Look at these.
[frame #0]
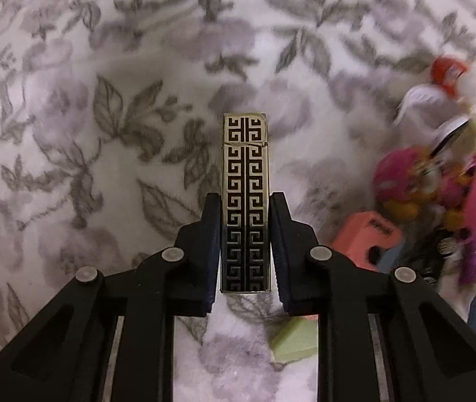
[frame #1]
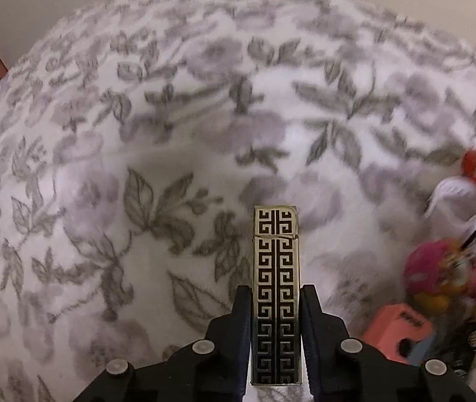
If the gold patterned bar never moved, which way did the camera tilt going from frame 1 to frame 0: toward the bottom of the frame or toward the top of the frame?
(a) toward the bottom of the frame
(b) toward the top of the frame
(a)
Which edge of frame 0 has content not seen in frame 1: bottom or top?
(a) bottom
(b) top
(a)
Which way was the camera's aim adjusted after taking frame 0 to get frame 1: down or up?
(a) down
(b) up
(b)
